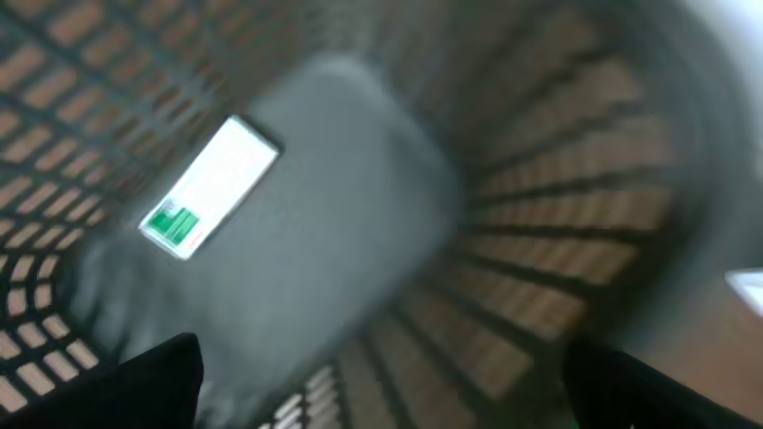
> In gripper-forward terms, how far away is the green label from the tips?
Around 0.245 metres to go.
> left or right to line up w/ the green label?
I'm going with left.
